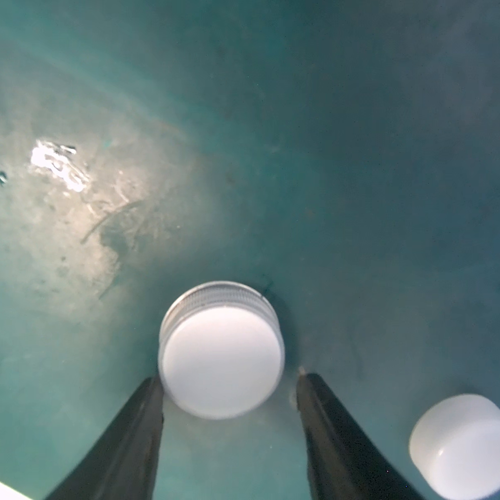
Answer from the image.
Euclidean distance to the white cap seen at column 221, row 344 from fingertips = 2.3 centimetres.
